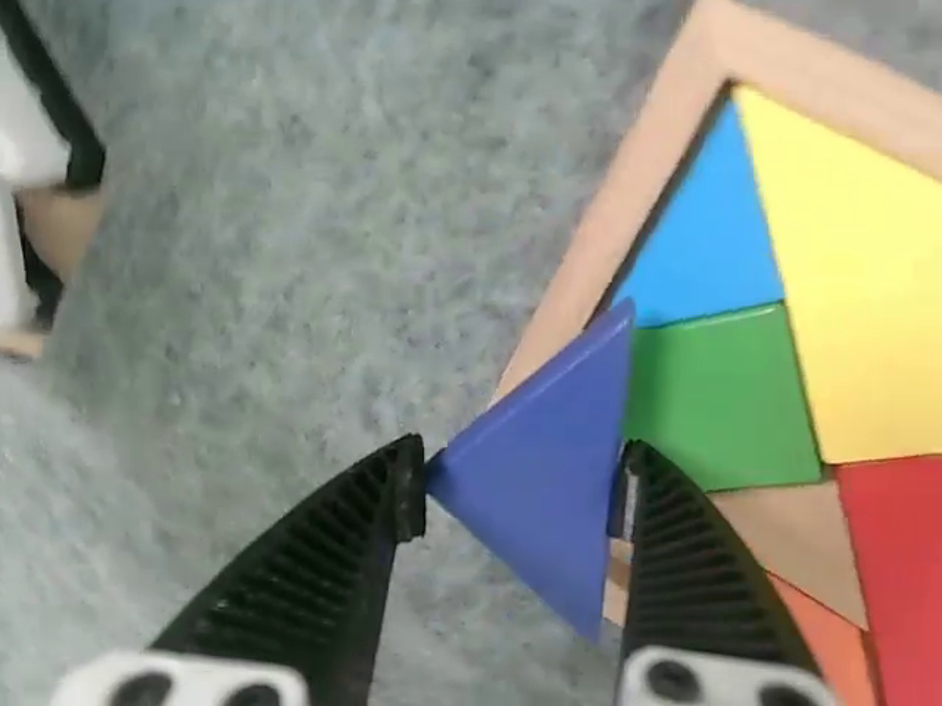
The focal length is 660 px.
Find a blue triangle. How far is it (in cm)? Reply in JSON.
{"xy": [524, 477], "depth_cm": 12.3}
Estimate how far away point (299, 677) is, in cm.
7.4
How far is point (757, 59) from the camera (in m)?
0.111
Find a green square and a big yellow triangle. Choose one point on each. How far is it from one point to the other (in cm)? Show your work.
Green square: at (717, 393), depth: about 12.9 cm
Big yellow triangle: at (855, 216), depth: about 11.3 cm
Gap across the image: about 3.6 cm
Depth gap = 12.9 - 11.3 = 1.6 cm
Distance = sqrt(gap across the image^2 + depth gap^2) = sqrt(3.6^2 + 1.6^2) = 3.9 cm
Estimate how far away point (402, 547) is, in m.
0.187
